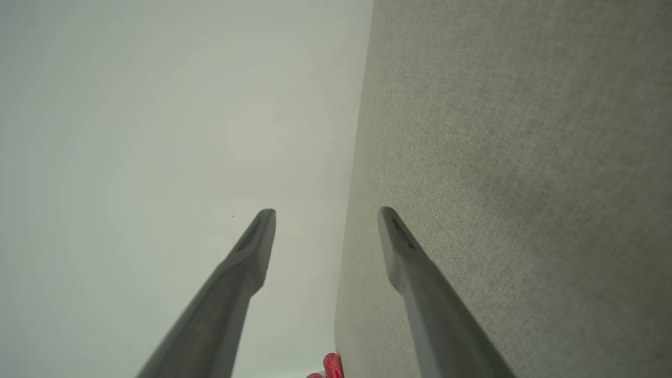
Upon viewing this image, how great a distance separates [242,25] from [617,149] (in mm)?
488

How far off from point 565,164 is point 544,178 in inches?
0.43

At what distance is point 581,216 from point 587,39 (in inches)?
2.76

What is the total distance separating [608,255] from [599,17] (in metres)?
0.090

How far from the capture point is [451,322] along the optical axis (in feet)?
0.214

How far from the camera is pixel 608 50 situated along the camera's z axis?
0.286 ft

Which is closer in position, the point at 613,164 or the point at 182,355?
the point at 182,355

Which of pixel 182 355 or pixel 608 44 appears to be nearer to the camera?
pixel 182 355

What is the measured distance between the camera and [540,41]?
112 millimetres

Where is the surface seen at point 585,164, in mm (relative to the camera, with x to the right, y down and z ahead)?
(99, -18, 98)

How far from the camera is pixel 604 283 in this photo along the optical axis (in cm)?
9.4

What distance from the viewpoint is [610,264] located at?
3.60 inches

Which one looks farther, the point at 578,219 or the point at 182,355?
the point at 578,219

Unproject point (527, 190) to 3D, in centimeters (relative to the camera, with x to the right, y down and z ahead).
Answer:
(9.3, -0.9, 12.4)

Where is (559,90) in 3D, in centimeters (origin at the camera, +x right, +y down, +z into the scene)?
(9.6, -5.1, 10.6)

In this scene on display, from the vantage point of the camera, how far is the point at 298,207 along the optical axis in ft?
1.856

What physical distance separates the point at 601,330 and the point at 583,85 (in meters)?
0.098

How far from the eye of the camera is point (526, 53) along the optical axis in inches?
4.67

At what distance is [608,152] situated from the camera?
0.297 feet

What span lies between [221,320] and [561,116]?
0.149 metres

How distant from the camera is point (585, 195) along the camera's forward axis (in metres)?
0.099
